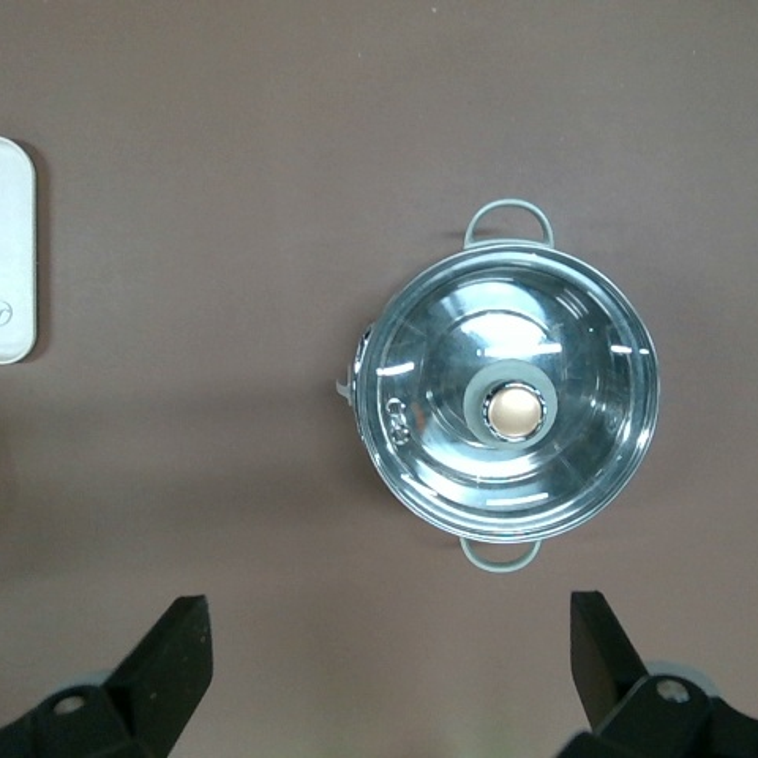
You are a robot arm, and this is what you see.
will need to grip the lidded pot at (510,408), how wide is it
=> ~9.6 in
